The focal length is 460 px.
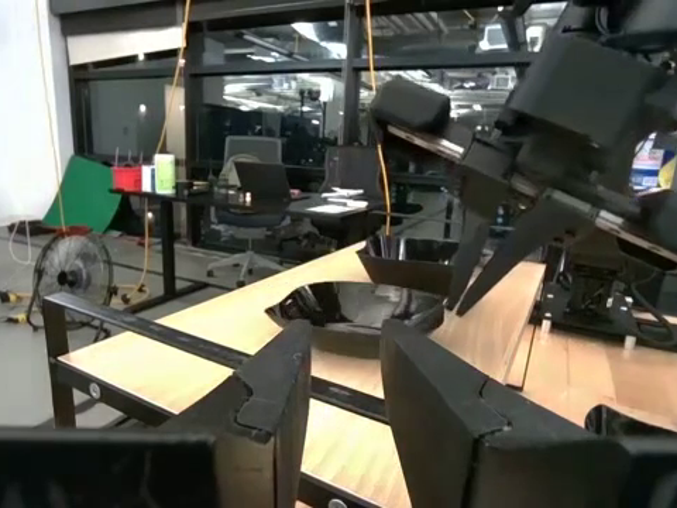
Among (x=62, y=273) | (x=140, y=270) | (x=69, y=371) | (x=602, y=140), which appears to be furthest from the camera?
(x=140, y=270)

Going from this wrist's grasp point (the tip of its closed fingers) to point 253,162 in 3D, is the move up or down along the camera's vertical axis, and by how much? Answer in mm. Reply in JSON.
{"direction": "up", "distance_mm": 516}

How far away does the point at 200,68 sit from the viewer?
417.9 centimetres

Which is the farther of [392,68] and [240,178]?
[392,68]

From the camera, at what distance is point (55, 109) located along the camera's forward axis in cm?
431.7

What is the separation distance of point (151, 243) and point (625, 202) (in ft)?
12.189

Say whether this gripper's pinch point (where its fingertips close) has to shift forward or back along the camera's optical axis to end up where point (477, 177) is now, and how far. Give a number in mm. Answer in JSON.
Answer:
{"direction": "forward", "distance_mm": 145}

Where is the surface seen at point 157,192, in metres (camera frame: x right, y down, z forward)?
(-1.026, -0.347, 2.512)

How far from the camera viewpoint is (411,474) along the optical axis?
84mm

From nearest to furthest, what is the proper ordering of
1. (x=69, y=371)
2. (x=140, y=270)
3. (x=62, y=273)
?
(x=69, y=371) < (x=62, y=273) < (x=140, y=270)

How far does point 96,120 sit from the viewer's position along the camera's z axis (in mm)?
4519

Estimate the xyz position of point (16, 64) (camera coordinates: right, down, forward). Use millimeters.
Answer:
(-2861, -1687, 3833)

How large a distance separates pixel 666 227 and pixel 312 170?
11.187 feet

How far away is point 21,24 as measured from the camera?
3.832 meters

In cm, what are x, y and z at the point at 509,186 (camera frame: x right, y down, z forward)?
(9.3, -3.7, 25.6)

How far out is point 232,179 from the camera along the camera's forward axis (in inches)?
105.42

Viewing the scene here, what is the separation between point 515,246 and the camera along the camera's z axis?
0.252 meters

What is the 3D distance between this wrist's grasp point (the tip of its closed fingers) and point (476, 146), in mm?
181

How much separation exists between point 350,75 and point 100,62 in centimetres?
260.7

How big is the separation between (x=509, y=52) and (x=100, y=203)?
375.8 cm

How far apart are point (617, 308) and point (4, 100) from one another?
4.751 metres

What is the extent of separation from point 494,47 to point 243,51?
7.013 ft

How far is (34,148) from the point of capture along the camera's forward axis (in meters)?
4.057

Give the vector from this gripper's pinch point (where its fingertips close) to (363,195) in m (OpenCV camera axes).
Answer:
(0.134, -0.357, 2.550)

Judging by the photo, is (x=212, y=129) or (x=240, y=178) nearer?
(x=240, y=178)

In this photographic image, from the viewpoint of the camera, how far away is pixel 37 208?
414.1 centimetres
